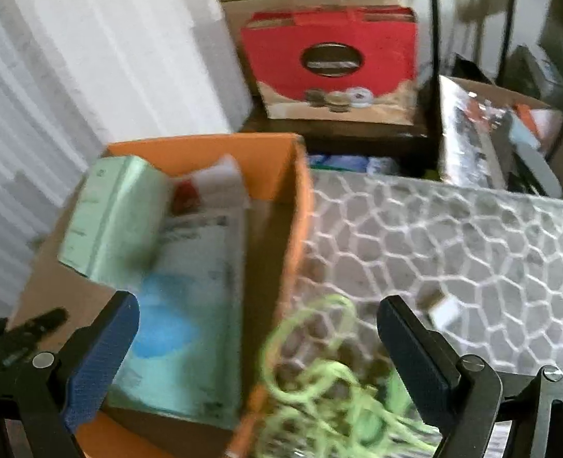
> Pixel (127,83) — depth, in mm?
Around 370 mm.
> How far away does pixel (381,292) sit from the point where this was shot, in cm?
Pixel (381,292) sits about 27.3 cm away.
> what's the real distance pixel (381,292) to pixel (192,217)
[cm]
That's roughly 20.6 cm.
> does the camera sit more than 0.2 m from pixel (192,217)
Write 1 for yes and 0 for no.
1
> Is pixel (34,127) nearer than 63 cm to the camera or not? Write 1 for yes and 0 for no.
1
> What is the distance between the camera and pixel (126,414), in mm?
Approximately 241 mm.
